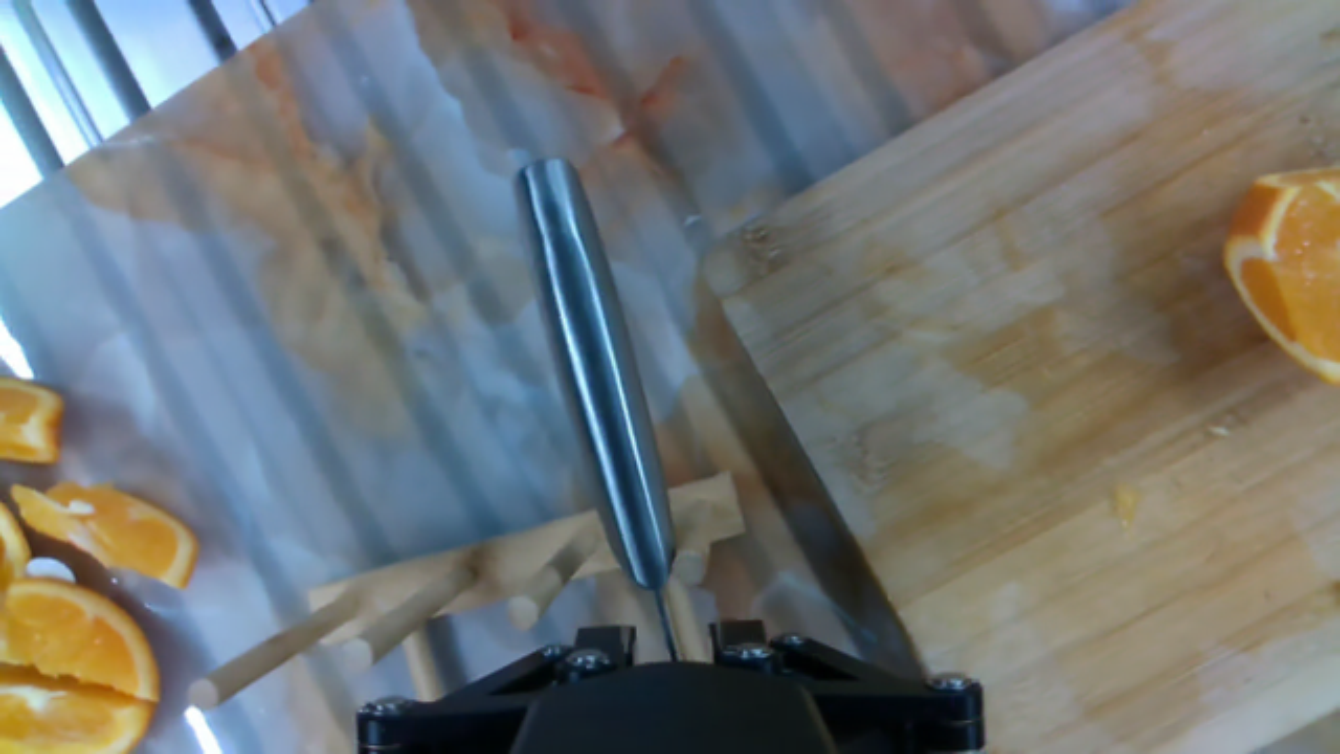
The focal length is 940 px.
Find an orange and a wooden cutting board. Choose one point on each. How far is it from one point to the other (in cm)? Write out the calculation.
Orange: pixel (99, 520), depth ≈ 32.9 cm
Wooden cutting board: pixel (1068, 432), depth ≈ 31.2 cm
Gap in the image plane ≈ 33.0 cm
Depth gap = 32.9 − 31.2 = 1.7 cm
Distance = √(gap in the image plane² + depth gap²) = √(33.0² + 1.7²) = 33.0 cm
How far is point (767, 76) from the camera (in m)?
0.333
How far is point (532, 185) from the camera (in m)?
0.251
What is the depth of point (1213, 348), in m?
0.308
